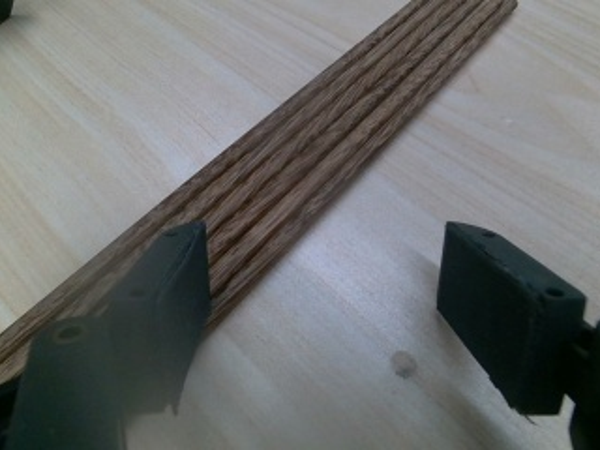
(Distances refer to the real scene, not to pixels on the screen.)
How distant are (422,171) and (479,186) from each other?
0.056ft

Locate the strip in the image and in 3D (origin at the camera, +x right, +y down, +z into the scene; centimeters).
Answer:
(332, 152), at (1.0, -2.2, 12.7)

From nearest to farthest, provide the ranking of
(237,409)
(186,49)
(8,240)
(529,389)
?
(529,389)
(237,409)
(8,240)
(186,49)

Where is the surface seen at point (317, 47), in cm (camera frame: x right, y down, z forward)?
(0.7, -6.6, 15.2)

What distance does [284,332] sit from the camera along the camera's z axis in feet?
0.36

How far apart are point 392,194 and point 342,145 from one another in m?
0.02

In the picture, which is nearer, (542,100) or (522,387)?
(522,387)

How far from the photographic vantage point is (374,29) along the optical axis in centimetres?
15.4

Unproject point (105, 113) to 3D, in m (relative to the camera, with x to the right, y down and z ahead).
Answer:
(-0.070, -0.040, 0.144)

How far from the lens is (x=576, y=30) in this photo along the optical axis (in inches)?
5.86

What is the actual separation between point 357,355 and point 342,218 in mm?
39

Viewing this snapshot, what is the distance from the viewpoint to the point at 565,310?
0.06 m

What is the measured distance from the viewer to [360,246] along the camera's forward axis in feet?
0.39

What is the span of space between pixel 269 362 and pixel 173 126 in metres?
0.09

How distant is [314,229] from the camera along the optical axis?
121 mm

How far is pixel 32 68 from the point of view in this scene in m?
0.16

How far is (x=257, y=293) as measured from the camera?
113 mm

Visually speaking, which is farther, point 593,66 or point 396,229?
point 593,66
